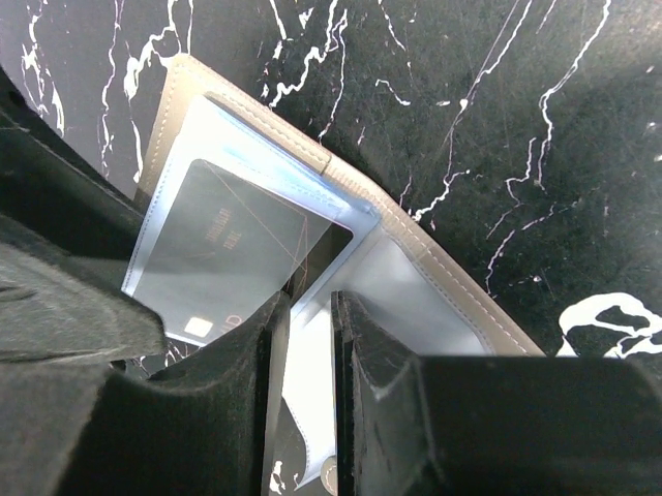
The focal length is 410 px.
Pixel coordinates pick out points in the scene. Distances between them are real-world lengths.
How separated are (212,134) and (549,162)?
0.092m

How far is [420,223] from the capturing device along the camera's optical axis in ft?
0.422

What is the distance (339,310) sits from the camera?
0.118m

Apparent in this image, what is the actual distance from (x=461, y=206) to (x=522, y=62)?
0.131ft

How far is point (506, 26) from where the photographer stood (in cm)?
10.0

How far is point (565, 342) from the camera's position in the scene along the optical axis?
0.113 metres

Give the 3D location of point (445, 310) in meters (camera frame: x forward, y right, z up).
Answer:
(0.128, 0.036, -0.019)

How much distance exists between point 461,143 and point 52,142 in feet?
0.429

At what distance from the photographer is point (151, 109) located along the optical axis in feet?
0.632

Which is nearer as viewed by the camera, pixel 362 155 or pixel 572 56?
pixel 572 56

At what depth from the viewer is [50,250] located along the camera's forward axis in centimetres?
10.1

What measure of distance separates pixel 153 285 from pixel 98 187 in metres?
0.038

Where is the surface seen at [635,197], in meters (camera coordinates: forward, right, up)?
(0.095, 0.072, 0.013)

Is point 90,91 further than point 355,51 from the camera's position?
Yes

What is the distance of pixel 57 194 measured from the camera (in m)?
0.131

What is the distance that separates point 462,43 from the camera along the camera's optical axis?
0.107 meters

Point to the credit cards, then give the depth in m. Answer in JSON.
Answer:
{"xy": [223, 243], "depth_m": 0.140}
